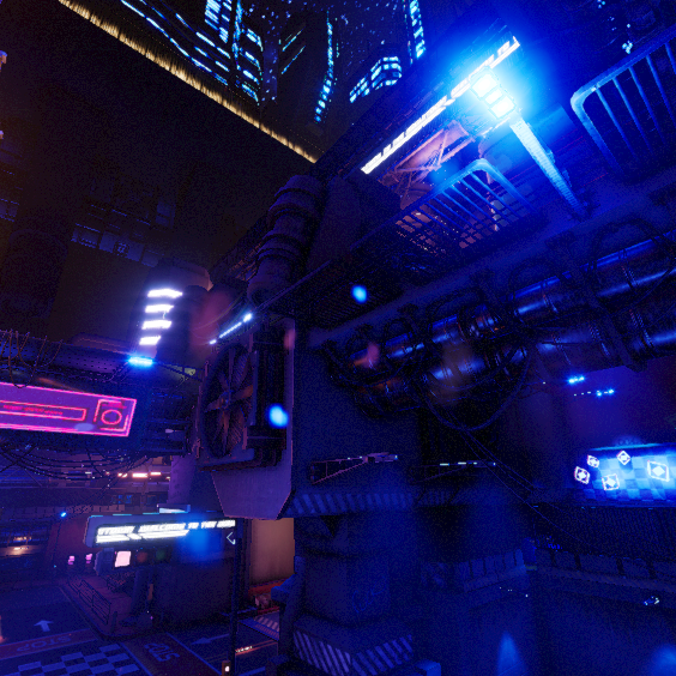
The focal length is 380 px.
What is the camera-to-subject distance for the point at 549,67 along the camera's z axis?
10678mm

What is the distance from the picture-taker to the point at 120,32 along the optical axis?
252ft

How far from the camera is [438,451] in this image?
16.2 meters

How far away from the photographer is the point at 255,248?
62712 mm

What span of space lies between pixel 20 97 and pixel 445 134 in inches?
2874

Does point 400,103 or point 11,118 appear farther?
point 11,118

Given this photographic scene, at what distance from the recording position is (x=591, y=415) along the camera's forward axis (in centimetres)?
2353

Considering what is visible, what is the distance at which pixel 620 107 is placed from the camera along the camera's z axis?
6785 mm

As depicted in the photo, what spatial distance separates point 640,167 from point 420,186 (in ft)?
142

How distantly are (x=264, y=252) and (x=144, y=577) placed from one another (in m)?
24.7

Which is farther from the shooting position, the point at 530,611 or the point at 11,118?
the point at 11,118

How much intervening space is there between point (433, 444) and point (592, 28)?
45.3 ft

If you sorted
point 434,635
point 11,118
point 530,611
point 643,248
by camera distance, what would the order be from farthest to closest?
1. point 11,118
2. point 530,611
3. point 434,635
4. point 643,248

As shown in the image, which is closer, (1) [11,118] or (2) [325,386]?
(2) [325,386]

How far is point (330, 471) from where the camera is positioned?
10432mm

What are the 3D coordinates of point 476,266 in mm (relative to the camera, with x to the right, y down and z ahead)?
(2833, -1458, 8042)

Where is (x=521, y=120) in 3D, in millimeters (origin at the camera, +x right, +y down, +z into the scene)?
(2494, -2957, 5390)

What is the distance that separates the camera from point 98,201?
7299 centimetres

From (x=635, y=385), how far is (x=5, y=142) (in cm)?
9329

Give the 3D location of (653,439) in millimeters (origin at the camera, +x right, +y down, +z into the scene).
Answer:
(16935, 5474, 21133)

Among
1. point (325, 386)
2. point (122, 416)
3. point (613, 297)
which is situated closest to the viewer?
point (613, 297)

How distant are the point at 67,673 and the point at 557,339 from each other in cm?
2580

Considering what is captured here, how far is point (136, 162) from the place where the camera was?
77704 millimetres
